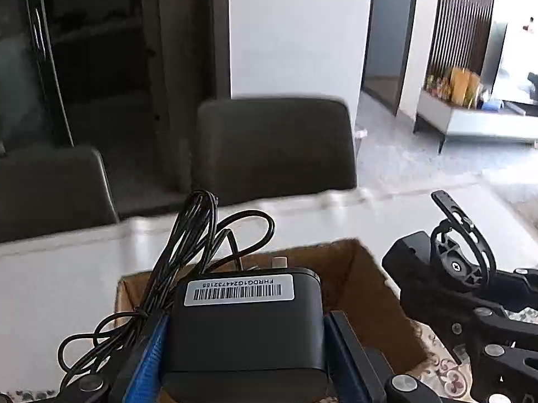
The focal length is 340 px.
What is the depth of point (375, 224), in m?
0.576
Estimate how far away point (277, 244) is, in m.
0.542
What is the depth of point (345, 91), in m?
1.418
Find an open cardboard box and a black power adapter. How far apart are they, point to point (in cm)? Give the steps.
Open cardboard box: pixel (367, 292), depth ~ 32.2 cm
Black power adapter: pixel (244, 331), depth ~ 10.1 cm
Difference across the image ~ 12.5 cm
Depth difference = 32.2 - 10.1 = 22.1 cm
Distance = sqrt(difference across the image**2 + depth difference**2) = sqrt(12.5**2 + 22.1**2) = 25.4 cm
